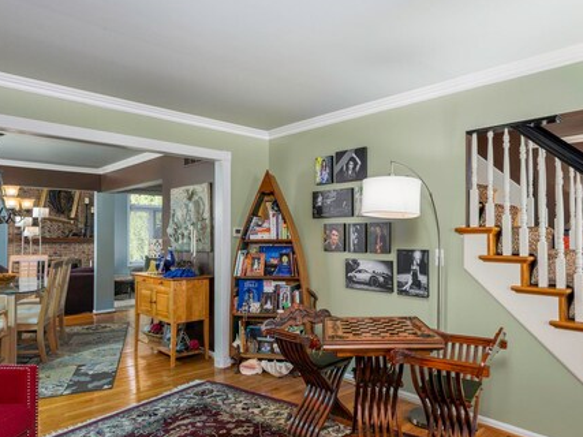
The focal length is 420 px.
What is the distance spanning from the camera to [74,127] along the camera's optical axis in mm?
3563

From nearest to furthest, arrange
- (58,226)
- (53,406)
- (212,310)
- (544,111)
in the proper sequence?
(544,111)
(53,406)
(212,310)
(58,226)

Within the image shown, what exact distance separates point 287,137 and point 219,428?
2.82 meters

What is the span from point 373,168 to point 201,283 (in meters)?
2.25

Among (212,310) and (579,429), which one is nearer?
(579,429)

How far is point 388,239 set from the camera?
345cm

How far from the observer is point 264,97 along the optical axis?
11.7 feet

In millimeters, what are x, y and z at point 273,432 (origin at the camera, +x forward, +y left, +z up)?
(2787, 108, -1412)

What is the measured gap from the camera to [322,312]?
2.92 metres

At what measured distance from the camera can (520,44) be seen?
2.40 m

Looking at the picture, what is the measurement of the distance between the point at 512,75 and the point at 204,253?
359cm

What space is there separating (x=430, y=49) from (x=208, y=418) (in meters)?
2.89

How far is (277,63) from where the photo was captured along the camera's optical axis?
2.88 meters

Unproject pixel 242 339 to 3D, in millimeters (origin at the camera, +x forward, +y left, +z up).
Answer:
(4205, 464, -1188)

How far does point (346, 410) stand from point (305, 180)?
226 centimetres

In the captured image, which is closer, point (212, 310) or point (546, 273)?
point (546, 273)

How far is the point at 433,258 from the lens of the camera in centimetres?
315

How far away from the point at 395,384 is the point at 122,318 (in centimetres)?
572

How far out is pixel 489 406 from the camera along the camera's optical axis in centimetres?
277

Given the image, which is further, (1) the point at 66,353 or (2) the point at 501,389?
(1) the point at 66,353

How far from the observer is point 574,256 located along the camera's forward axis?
104 inches

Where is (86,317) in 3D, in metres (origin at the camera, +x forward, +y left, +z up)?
(7.18, 3.23, -1.59)

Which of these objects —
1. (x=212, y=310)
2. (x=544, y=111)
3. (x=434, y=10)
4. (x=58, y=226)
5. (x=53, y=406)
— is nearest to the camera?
(x=434, y=10)
